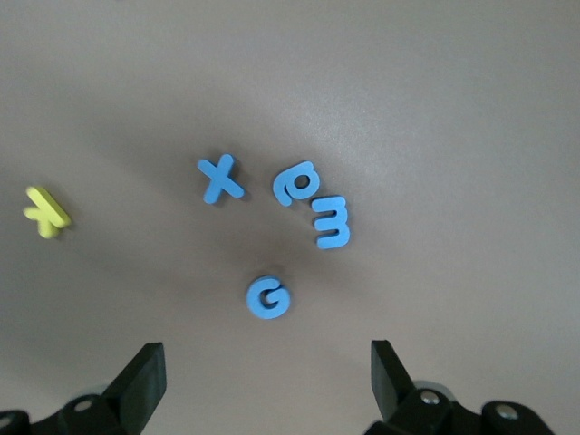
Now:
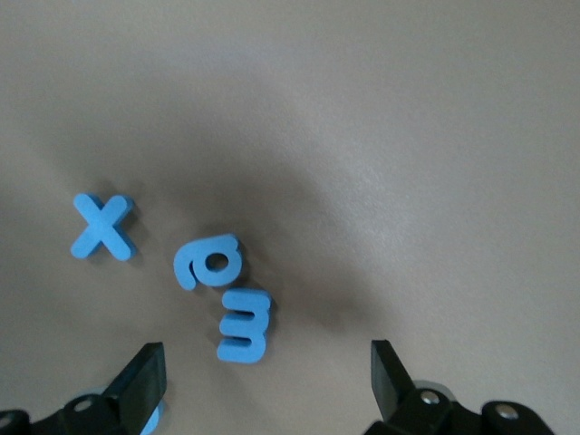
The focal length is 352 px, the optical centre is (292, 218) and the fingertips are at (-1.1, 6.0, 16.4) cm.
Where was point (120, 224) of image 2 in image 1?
[231, 173]
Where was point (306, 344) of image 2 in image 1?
[376, 228]
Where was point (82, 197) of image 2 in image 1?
[201, 161]
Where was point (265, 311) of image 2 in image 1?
[343, 207]
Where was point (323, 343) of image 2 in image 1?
[386, 229]
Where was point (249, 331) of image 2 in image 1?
[336, 224]
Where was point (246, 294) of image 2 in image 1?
[328, 199]
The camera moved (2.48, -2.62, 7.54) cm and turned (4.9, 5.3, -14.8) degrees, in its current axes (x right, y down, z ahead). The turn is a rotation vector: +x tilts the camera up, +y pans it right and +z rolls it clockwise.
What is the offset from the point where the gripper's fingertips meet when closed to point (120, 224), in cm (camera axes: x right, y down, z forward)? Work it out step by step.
Match in image 1: (231, 173)
Lens distortion: small
With the camera's turn undone = (231, 173) rotated by (-4.9, -5.3, 14.8) degrees = (208, 184)
Parallax in x = 208 - 120 = 88 px
Pixels from centre = 208 - 292 = -84 px
Depth = (focal length * move right - pixels from centre * move ahead) / parallax = (352 * 2.48 - (-84) * 7.54) / 88 = (872.96 - (-633.36)) / 88 = 1506.32 / 88 = 17.1 cm
Right of the camera = (x - centre x) * depth / focal length = (120 - 292) * 17.1 / 352 = -8.4 cm
Down from the camera = (y - centre y) * depth / focal length = (224 - 218) * 17.1 / 352 = 0.3 cm
Offset = (right, down, depth) - fingertips = (-8.4, 0.3, 17.1) - (-1.1, 6.0, 16.4) = (-7.3, -5.7, 0.7) cm
Between the fingers? no
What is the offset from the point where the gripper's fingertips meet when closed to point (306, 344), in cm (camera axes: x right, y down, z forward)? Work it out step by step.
Match in image 1: (376, 228)
Lens distortion: small
With the camera's turn undone = (376, 228) rotated by (-4.9, -5.3, 14.8) degrees = (334, 274)
Parallax in y = 274 - 344 = -70 px
Pixels from centre = 274 - 218 = 56 px
Depth = (focal length * move down - pixels from centre * move ahead) / parallax = (352 * (-2.62) - 56 * 7.54) / (-70) = (-922.24 - 422.24) / (-70) = -1344.48 / (-70) = 19.2 cm
Right of the camera = (x - centre x) * depth / focal length = (306 - 292) * 19.2 / 352 = 0.8 cm
Down from the camera = (y - centre y) * depth / focal length = (344 - 218) * 19.2 / 352 = 6.9 cm
Offset = (right, down, depth) - fingertips = (0.8, 6.9, 19.2) - (-1.1, 6.0, 16.4) = (1.9, 0.9, 2.8) cm
Between the fingers? no
